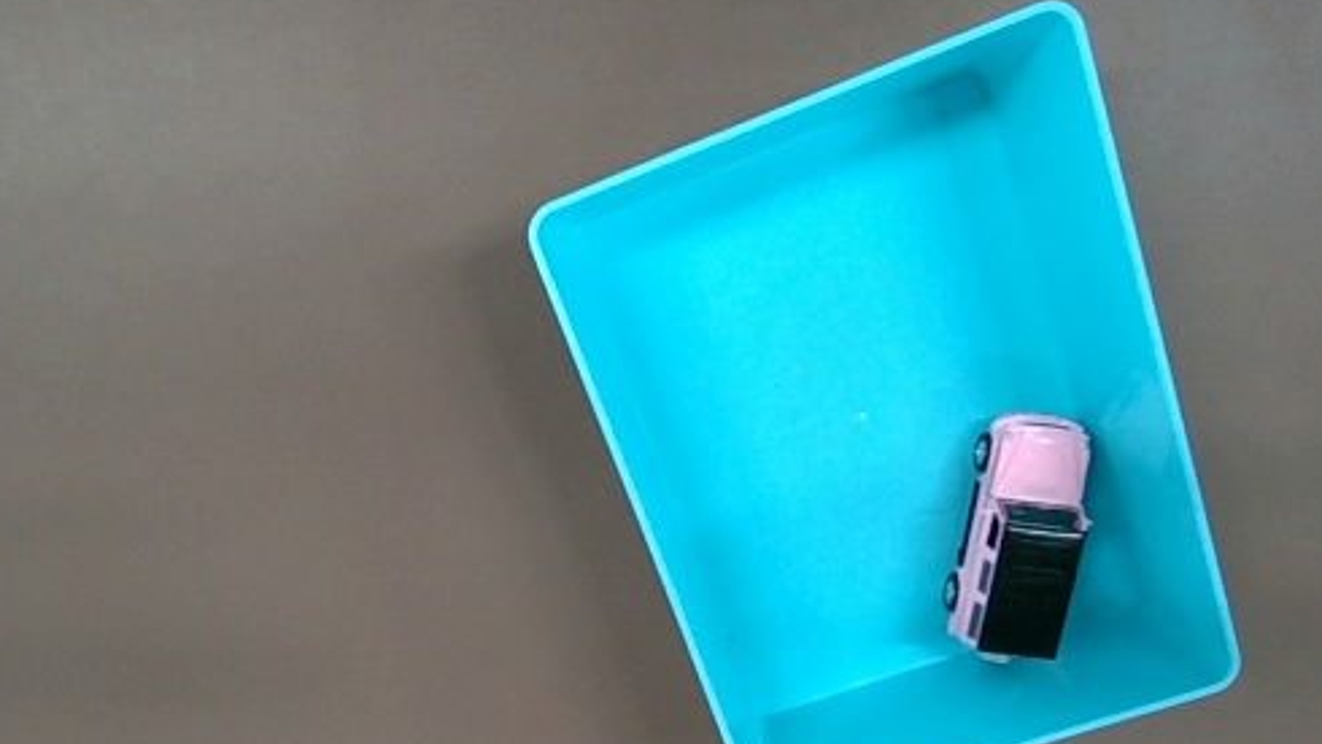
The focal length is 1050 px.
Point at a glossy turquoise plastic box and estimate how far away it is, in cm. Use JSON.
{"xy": [894, 262], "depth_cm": 54.2}
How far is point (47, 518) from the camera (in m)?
0.608
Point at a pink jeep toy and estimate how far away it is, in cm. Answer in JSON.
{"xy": [1007, 589], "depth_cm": 52.8}
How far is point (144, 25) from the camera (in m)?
0.533
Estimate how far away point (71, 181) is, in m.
0.556
